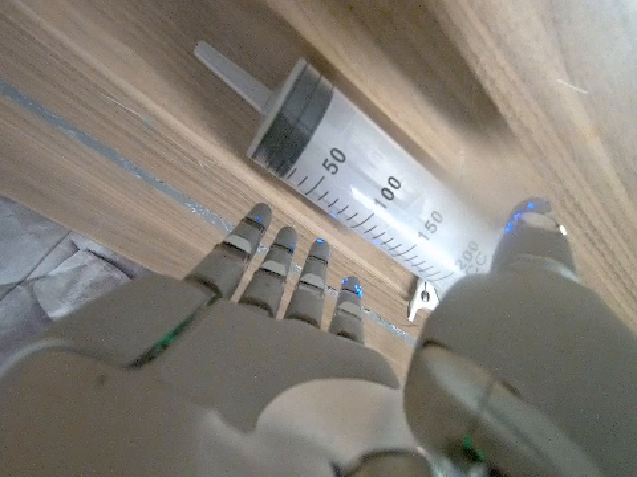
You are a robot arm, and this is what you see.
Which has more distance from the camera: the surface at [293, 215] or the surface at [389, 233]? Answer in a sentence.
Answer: It's the surface at [293, 215].
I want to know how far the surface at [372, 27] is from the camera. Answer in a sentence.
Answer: That's 126 mm.
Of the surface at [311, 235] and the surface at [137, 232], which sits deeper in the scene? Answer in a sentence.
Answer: The farther one is the surface at [137, 232].
